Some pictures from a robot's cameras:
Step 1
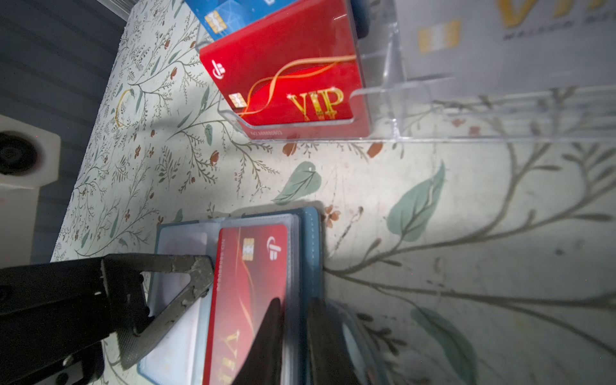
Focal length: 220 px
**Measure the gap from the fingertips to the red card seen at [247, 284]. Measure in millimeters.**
about 30 mm

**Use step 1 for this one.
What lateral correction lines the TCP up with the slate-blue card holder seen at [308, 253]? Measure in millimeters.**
right: 7 mm

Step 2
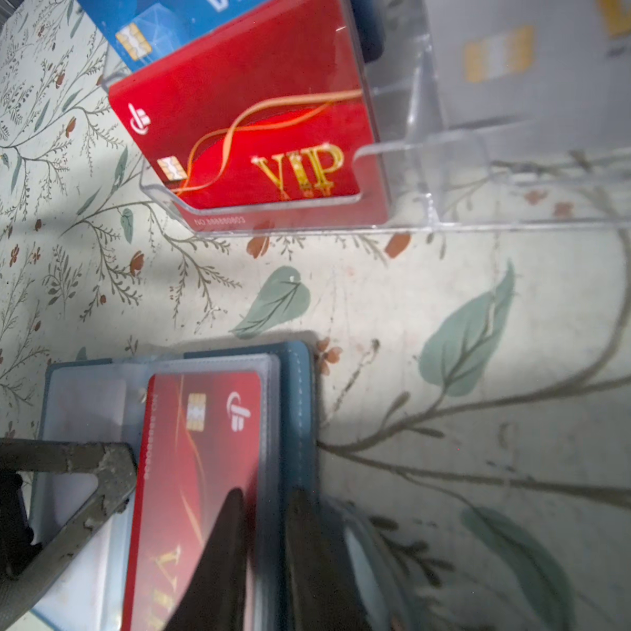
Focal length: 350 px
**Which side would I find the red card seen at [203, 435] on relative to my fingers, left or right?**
left

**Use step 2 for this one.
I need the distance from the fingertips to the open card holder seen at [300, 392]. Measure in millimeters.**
about 31 mm

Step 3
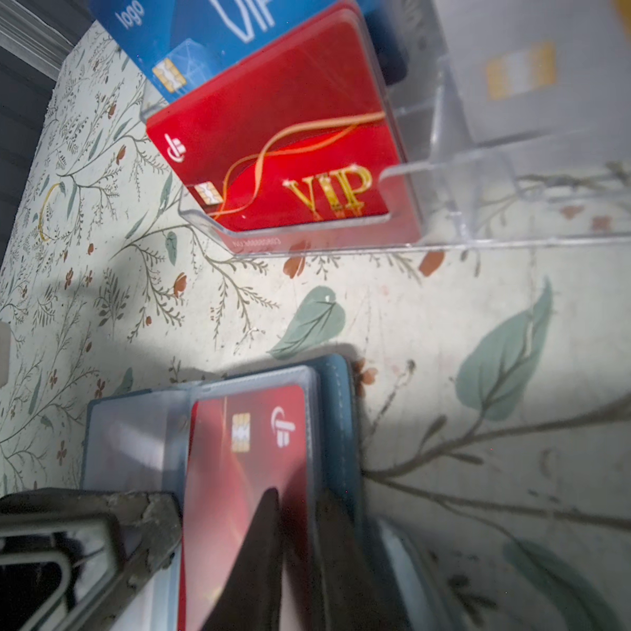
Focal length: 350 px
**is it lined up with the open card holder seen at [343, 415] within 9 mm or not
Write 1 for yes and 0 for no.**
0

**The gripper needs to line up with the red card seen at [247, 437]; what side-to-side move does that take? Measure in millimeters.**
left: 16 mm

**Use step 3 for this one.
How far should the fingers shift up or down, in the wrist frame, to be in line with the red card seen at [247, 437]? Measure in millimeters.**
up: 5 mm

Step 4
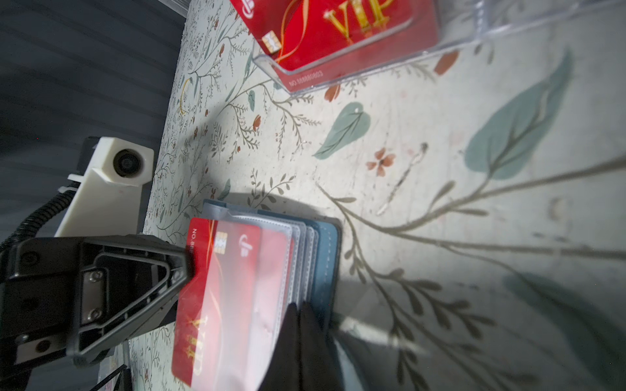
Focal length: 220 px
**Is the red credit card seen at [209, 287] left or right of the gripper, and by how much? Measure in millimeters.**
left: 50 mm

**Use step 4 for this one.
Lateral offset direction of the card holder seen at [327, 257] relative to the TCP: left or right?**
right

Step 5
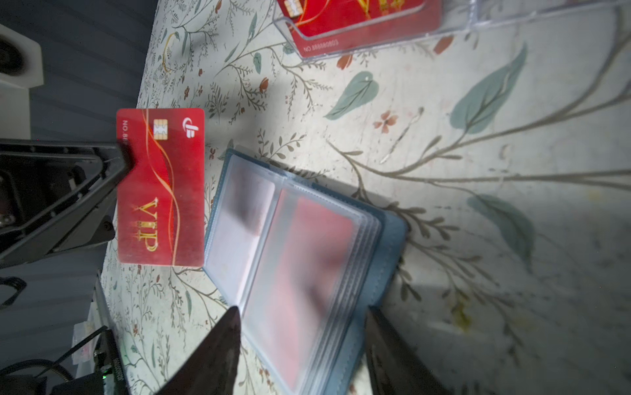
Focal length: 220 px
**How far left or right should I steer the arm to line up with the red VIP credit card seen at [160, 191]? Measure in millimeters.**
left: 82 mm

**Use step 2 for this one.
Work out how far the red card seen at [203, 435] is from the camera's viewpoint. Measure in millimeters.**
about 111 mm

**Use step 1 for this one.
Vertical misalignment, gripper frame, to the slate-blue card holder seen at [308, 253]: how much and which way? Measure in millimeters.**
up: 14 mm

